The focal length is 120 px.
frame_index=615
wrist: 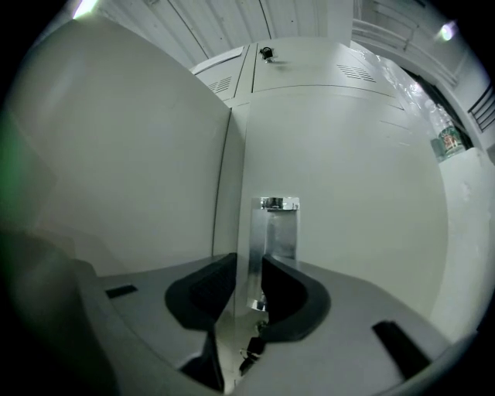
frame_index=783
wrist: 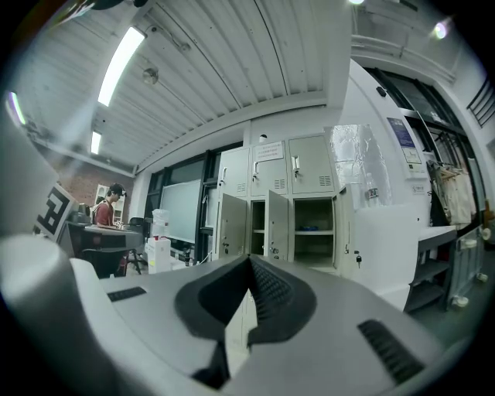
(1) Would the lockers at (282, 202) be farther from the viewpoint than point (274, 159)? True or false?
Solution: false
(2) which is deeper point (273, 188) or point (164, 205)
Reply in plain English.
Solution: The more distant is point (164, 205).
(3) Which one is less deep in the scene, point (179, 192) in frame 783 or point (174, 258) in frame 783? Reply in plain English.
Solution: Point (174, 258) in frame 783, it seems.
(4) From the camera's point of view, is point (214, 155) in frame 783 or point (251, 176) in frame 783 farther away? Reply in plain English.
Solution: It would be point (214, 155) in frame 783.
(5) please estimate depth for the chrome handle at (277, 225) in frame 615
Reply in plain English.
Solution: Looks like 106 millimetres.
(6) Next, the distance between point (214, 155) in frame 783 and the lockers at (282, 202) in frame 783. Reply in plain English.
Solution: approx 2108 millimetres
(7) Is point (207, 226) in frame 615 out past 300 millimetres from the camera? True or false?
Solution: false
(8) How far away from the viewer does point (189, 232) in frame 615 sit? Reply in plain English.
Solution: Its depth is about 102 millimetres.
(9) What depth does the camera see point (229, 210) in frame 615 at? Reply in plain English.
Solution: Maybe 120 millimetres.
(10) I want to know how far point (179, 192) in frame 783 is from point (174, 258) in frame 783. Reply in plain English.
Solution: Just about 1449 millimetres.
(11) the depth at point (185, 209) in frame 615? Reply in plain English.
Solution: 101 millimetres from the camera.
